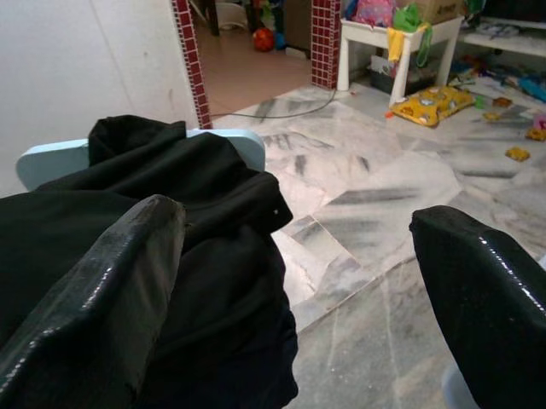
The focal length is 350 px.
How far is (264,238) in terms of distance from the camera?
373 millimetres

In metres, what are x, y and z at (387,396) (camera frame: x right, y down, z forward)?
(0.275, 0.457, 0.800)

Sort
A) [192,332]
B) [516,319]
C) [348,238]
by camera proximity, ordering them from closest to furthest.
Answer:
[516,319] < [192,332] < [348,238]

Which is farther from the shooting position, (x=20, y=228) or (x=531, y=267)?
(x=20, y=228)

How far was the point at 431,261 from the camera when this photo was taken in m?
0.088

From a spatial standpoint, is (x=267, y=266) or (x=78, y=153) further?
(x=78, y=153)

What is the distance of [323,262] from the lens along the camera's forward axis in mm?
1094

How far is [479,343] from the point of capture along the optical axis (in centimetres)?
7.0

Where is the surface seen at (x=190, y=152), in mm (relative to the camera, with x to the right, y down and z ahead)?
(-100, -62, 420)

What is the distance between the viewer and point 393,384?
0.818 meters

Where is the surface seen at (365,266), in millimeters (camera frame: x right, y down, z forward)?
(296, 199, 1071)

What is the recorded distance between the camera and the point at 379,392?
80.8cm

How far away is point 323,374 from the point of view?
2.776ft

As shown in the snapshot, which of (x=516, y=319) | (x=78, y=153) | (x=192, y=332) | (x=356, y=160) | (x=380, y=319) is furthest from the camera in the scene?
(x=356, y=160)

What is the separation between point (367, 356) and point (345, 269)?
270 mm

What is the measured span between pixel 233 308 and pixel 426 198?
1184 millimetres

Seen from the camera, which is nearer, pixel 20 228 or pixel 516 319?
pixel 516 319

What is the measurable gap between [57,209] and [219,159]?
197mm

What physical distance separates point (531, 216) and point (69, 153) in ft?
4.537

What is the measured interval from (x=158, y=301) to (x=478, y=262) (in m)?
0.071

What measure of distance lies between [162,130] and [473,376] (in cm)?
47.5

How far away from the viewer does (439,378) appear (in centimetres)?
81.9

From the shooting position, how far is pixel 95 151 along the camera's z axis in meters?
0.460
